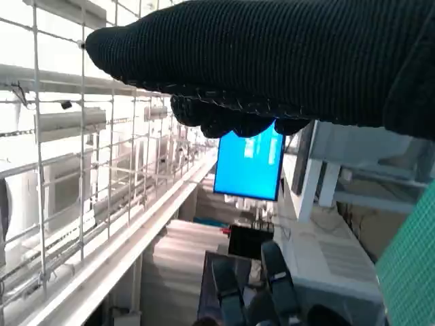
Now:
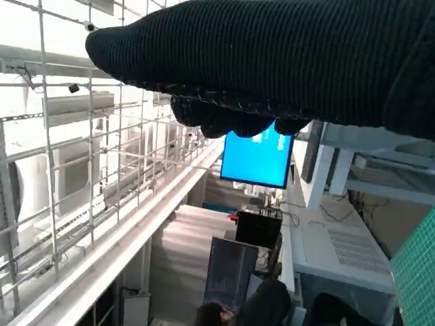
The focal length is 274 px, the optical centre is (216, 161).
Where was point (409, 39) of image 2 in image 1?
on the gripper
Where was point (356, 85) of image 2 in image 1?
on the gripper
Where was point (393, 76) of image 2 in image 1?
on the gripper
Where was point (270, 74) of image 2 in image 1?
on the gripper
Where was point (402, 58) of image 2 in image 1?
on the gripper
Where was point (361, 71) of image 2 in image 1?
on the gripper
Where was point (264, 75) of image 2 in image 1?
on the gripper
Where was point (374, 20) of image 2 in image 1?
on the gripper
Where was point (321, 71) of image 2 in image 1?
on the gripper
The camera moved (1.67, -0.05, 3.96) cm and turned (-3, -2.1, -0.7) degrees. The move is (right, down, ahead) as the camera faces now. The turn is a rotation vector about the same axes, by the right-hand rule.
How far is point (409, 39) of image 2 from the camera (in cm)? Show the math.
Same point in image 1: it moves with the camera, so can't triangulate
Depth by eye ≈ 4.7 cm
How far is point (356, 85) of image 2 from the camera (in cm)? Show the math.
Same point in image 1: it moves with the camera, so can't triangulate
Depth by eye ≈ 5.3 cm
